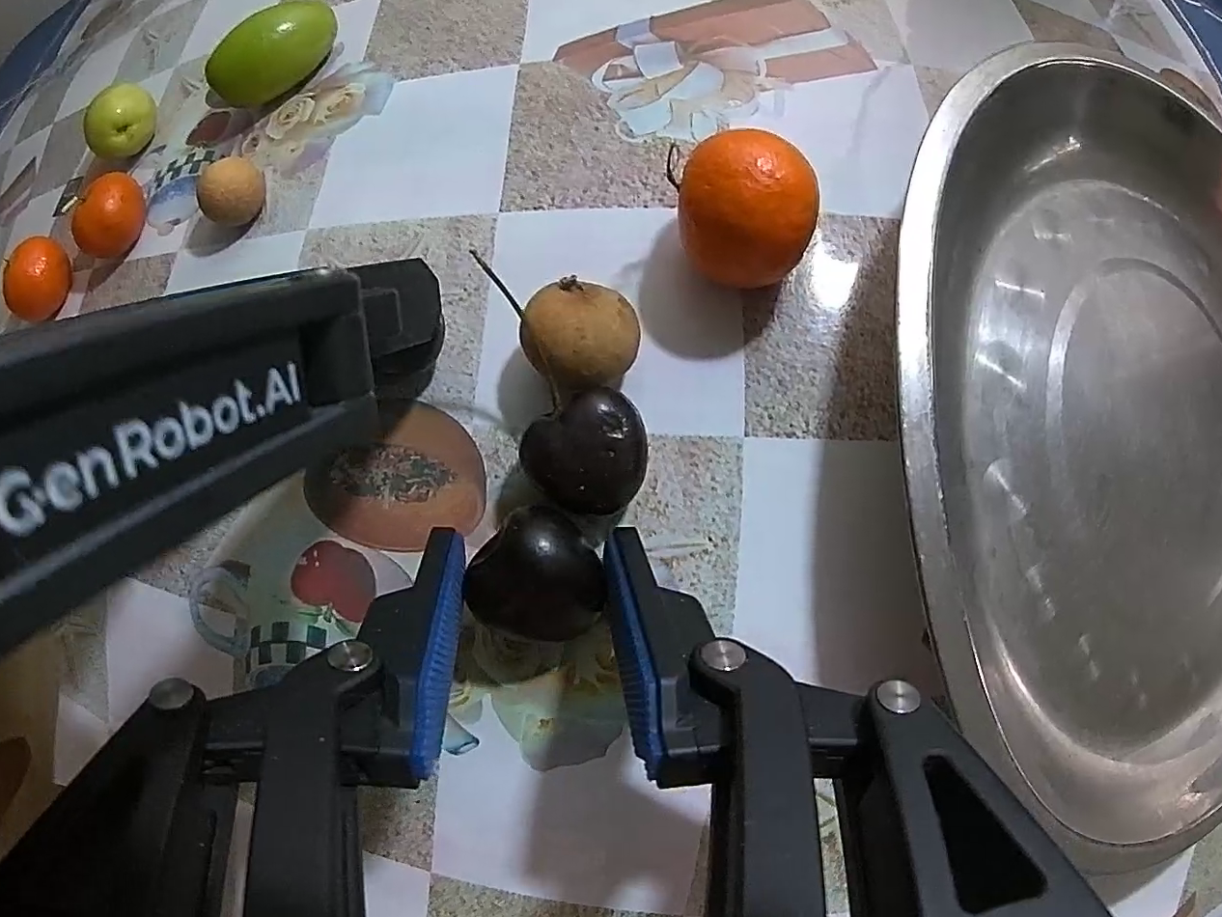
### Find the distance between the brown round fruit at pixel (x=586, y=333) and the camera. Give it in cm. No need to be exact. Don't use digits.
Twelve centimetres

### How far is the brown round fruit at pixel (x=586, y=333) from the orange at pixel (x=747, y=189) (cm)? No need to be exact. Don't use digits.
Five centimetres

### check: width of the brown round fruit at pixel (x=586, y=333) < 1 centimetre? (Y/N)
N

